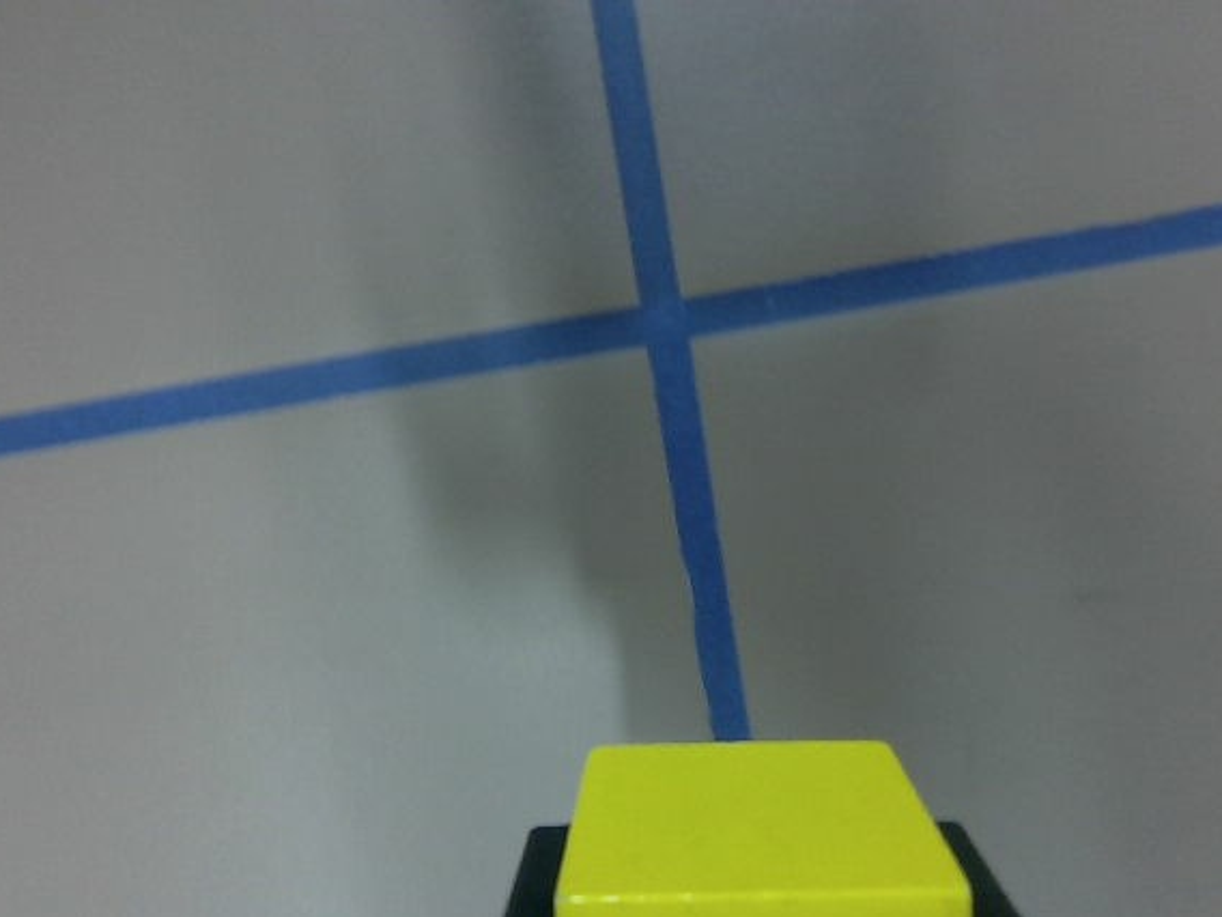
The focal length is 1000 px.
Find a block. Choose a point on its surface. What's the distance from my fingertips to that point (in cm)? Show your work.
Where the fingertips would meet: pixel (743, 878), depth ≈ 16.0 cm
Block: pixel (754, 887), depth ≈ 12.0 cm
Ahead = object depth − fingertip depth = 12.0 − 16.0 = -4.0 cm
Right of the fingertips ≈ -0.2 cm
Down from the fingertips ≈ -1.3 cm
Total distance = √(ahead² + right² + down²) = √((-4.0)² + (-0.2)² + (-1.3)²) = 4.2 cm
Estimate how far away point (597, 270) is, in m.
0.240
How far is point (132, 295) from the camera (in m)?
0.241
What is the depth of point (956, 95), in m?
0.234
